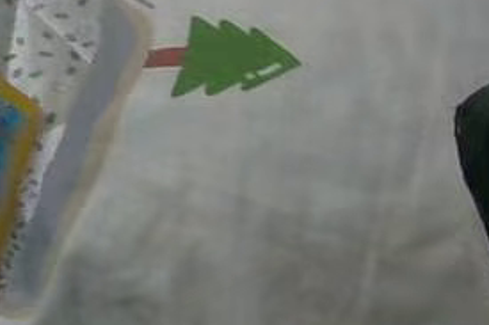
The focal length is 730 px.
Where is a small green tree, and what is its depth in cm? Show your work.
Pixel: (224, 55)
Endpoints: (148, 58), (288, 51)
Span in the image = √((288 - 148)² + (58 - 51)²) = 140 px
Real span ≈ 5.5 cm
Distance from the camera = focal length × real span / span in the image = 730 × 5.5 / 140 = 28.7 cm
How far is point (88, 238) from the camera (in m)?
0.265
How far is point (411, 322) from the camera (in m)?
0.246
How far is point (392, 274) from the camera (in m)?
0.246
